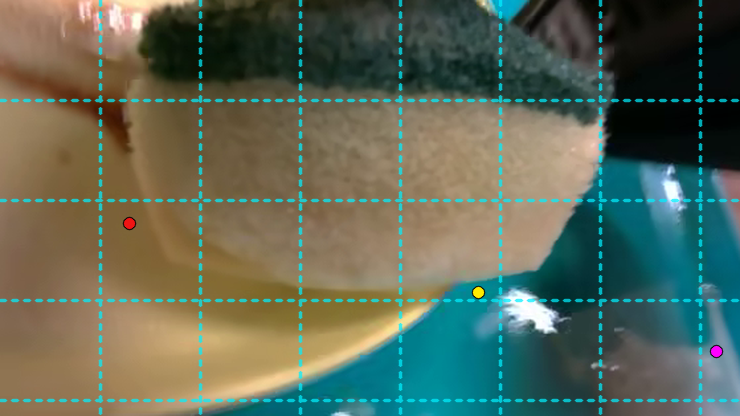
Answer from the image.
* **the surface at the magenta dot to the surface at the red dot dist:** 8.0 inches.
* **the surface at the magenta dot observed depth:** 6.5 inches.
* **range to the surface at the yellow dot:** 4.4 inches.
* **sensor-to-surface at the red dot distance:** 2.8 inches.
